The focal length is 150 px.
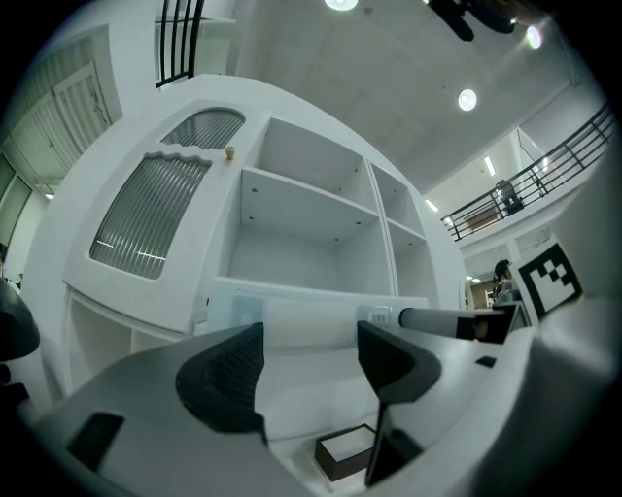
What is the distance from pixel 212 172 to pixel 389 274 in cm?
46.0

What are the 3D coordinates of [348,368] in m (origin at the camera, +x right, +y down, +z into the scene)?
(0.147, 0.450, 0.454)

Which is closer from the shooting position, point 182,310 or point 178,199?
point 182,310

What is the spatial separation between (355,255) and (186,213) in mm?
472

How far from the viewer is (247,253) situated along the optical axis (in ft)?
1.514

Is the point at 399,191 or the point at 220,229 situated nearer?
the point at 220,229

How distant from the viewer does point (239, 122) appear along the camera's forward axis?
32.7cm

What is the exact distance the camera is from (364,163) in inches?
20.74

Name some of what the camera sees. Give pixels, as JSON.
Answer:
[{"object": "small dark-sided box", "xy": [345, 451]}]

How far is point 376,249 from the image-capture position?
0.403m

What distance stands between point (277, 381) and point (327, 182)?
82.2cm

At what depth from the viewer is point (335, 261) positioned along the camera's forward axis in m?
0.589

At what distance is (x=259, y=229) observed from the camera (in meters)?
0.508

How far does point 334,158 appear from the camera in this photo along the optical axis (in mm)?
564

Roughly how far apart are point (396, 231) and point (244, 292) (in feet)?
1.722

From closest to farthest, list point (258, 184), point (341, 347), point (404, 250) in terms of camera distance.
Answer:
point (341, 347)
point (258, 184)
point (404, 250)

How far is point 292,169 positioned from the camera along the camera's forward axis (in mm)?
621

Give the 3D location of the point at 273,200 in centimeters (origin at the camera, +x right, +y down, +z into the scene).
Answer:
(-9.5, -13.0, 37.5)
